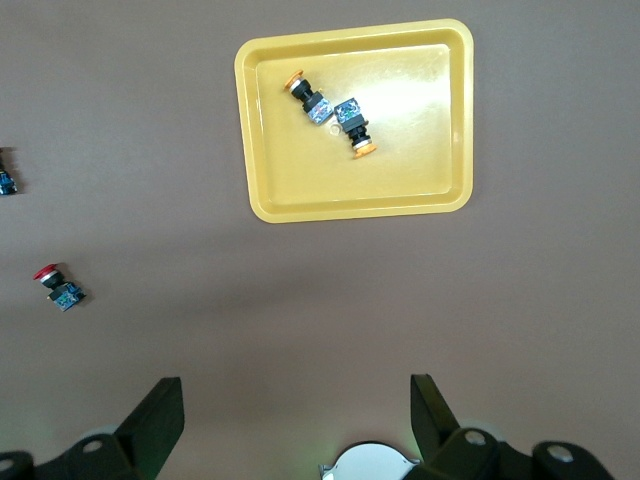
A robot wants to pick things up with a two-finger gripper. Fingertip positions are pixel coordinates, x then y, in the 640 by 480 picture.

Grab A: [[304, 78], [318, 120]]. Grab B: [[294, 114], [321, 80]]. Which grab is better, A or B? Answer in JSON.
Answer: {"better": "B", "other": "too_narrow"}

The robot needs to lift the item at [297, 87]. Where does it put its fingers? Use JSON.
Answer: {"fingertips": [[296, 111], [322, 85]]}

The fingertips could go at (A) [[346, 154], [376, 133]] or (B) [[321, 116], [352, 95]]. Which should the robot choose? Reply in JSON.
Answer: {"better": "A", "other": "blocked"}

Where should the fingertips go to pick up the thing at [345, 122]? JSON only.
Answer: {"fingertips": [[339, 137], [372, 118]]}

